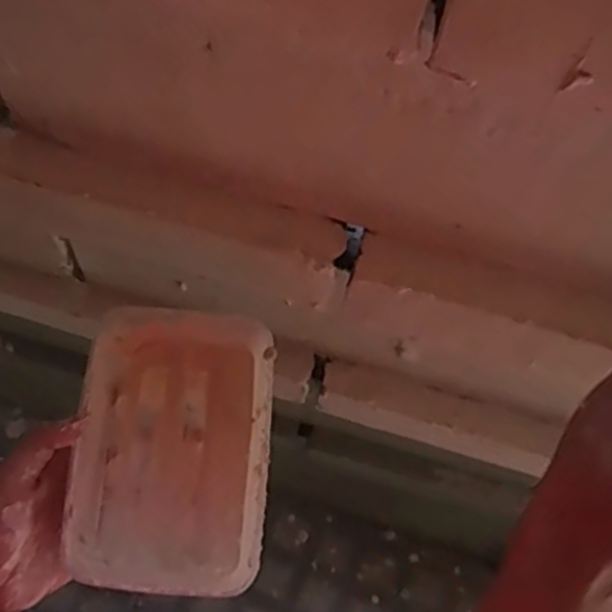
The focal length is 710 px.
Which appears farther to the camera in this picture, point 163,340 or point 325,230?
point 325,230

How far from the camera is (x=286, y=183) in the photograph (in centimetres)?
50.4

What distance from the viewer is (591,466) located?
0.243 m

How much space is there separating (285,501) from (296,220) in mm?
1113

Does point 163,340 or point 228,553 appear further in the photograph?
point 163,340

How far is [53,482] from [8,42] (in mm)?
288

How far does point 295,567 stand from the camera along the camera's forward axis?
148.1 centimetres

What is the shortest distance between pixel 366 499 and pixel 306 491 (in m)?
0.130

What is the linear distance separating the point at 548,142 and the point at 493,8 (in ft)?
0.401

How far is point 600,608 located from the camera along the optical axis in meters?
0.264

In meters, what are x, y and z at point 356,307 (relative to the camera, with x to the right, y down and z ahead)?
(0.037, 0.002, 0.549)

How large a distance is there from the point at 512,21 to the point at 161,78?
0.725 feet

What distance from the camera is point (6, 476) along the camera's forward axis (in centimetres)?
38.2

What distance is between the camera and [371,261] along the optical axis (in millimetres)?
545

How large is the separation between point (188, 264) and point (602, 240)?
1.013ft

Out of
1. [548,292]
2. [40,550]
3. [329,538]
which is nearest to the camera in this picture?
[40,550]

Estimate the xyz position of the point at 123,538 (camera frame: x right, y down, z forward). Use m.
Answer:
(-0.117, 0.148, 0.435)

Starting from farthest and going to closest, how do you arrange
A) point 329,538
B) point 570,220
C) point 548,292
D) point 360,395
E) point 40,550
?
point 329,538 → point 360,395 → point 548,292 → point 570,220 → point 40,550

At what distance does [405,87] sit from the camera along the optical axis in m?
0.395

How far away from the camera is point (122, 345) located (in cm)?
45.6

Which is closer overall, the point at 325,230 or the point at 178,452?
the point at 178,452

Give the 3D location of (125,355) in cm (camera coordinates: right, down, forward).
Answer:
(-12.3, 3.4, 46.5)

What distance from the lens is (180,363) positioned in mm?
473
